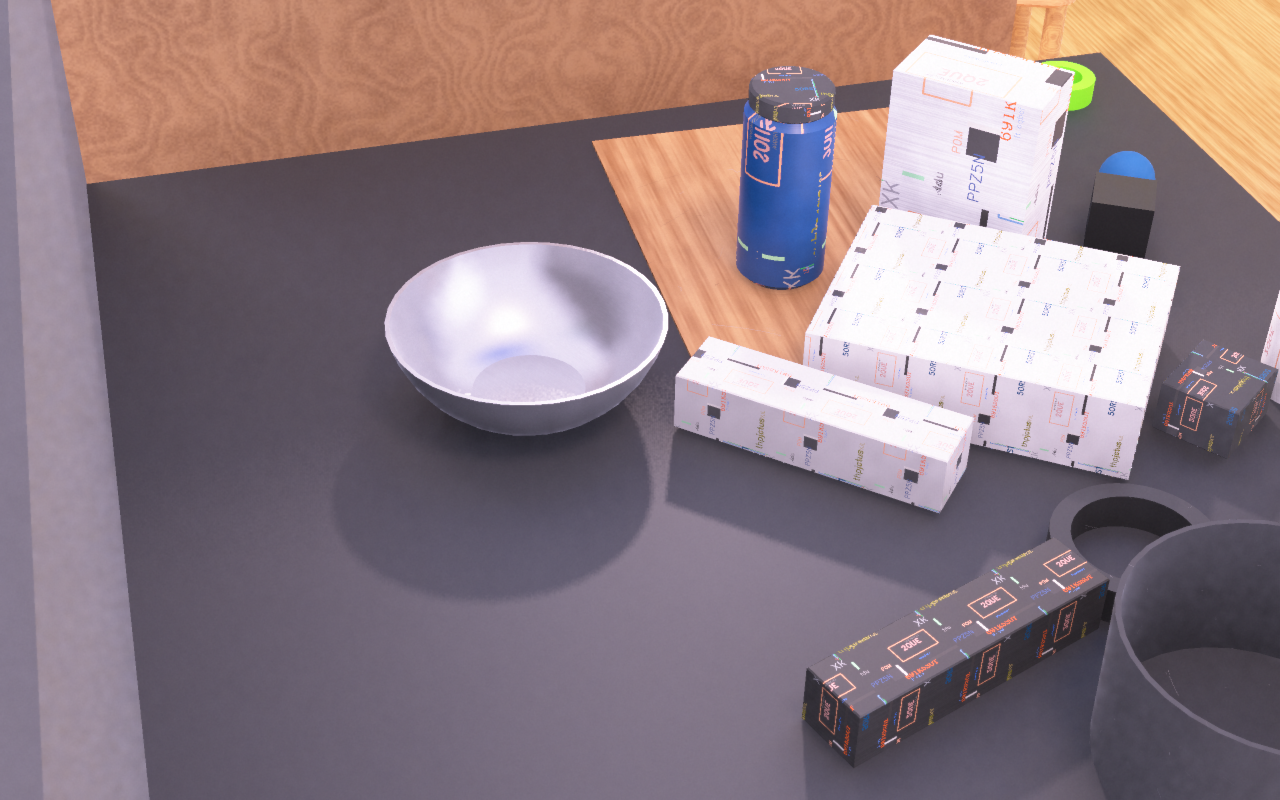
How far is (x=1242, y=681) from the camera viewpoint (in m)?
1.013

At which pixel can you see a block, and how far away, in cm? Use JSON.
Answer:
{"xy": [1120, 214], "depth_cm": 133.5}

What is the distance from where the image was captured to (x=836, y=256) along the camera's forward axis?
1350mm

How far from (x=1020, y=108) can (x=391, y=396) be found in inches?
18.13

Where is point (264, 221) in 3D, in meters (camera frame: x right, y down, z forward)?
(-0.283, -0.134, 1.382)

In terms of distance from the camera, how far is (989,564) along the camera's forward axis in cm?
109.2

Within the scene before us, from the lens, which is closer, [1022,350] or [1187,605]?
[1187,605]

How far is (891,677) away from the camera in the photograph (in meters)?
0.963

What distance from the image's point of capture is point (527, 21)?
1.649 meters

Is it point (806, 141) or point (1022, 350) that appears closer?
point (1022, 350)

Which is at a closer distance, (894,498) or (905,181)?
(894,498)

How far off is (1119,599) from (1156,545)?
5.0 centimetres

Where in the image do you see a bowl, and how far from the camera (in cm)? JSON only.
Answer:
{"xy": [526, 335], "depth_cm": 125.4}

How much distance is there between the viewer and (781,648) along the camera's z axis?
1034 millimetres

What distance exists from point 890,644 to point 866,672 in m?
0.026

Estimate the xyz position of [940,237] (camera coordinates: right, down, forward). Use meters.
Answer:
(0.207, -0.112, 1.263)

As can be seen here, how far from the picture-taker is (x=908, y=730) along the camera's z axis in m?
0.978

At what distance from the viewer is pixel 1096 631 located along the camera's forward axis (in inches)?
41.27

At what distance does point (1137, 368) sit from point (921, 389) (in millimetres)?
134
